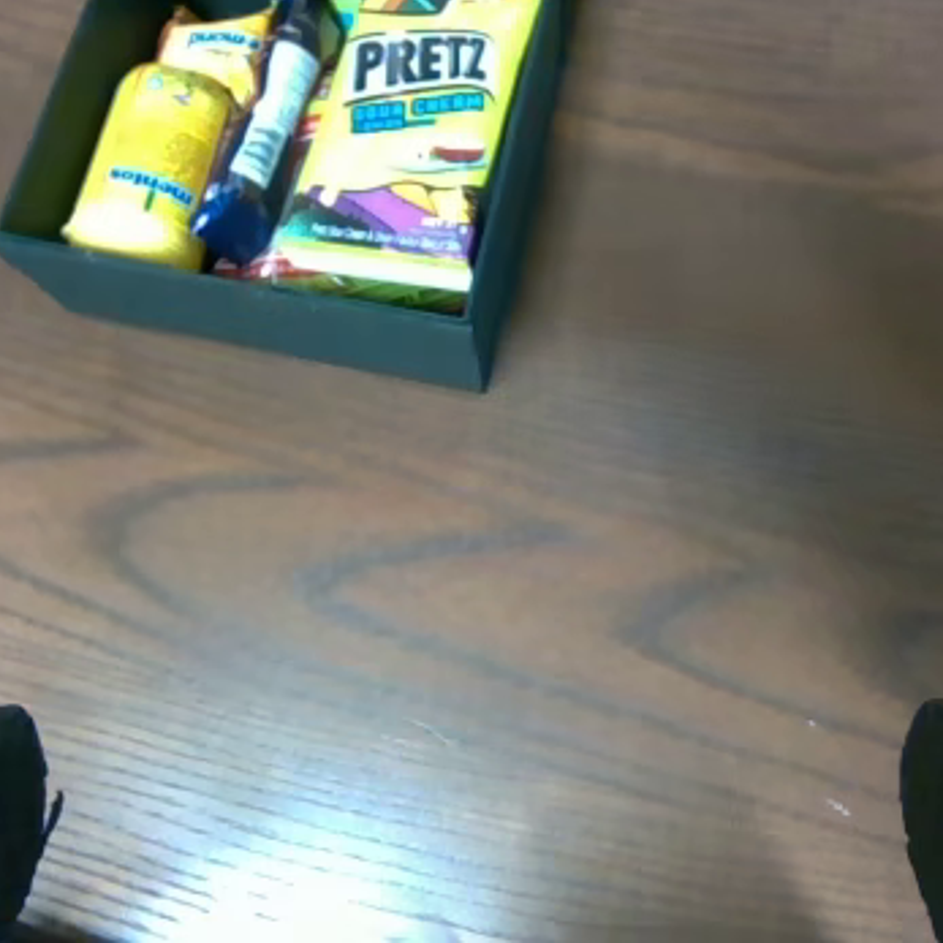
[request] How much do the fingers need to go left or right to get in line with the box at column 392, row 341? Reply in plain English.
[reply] I need to move sideways to line up with the box at column 392, row 341, and the move is 29 millimeters to the left.
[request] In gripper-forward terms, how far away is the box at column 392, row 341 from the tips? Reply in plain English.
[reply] Only counting the approach direction, the box at column 392, row 341 is forward of the fingertip plane by 267 millimeters.
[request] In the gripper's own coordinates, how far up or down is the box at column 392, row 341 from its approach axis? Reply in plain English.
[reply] The up/down move of the end effector in its own frame that lines it up with the box at column 392, row 341 is 36 millimeters down.
